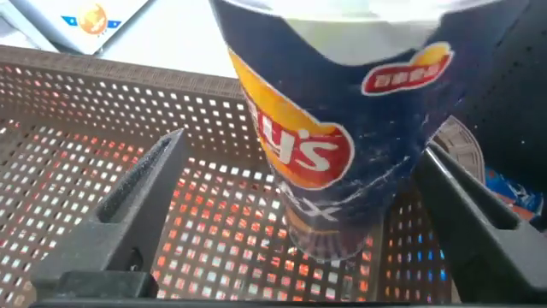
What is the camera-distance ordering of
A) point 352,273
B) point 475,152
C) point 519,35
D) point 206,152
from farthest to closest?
point 519,35
point 206,152
point 352,273
point 475,152

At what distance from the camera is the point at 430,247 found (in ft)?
0.525

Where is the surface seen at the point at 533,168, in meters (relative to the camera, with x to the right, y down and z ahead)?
(0.397, 0.018, 0.421)

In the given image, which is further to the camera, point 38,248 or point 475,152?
point 38,248

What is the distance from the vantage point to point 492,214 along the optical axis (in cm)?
8.5

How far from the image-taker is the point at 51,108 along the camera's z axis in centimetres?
27.8

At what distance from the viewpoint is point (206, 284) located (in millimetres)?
216

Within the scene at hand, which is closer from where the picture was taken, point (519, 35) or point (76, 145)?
point (76, 145)

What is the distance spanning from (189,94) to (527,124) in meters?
0.481

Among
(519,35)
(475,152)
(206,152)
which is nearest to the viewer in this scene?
(475,152)

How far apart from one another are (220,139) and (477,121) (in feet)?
1.498

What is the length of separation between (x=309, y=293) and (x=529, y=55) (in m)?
0.434

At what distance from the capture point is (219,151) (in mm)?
255

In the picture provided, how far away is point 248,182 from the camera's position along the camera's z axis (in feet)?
0.822

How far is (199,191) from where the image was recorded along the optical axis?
0.253 m

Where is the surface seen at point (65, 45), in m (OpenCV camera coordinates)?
(-0.879, -0.472, 1.168)

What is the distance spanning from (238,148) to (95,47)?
1338 millimetres

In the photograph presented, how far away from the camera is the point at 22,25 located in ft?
3.271

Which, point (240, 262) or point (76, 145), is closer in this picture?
point (240, 262)

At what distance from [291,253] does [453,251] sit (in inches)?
5.68

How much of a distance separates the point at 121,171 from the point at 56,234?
0.247 feet

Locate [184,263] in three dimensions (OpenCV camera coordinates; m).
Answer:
(-0.072, 0.086, 0.224)

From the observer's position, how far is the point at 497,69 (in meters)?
0.415
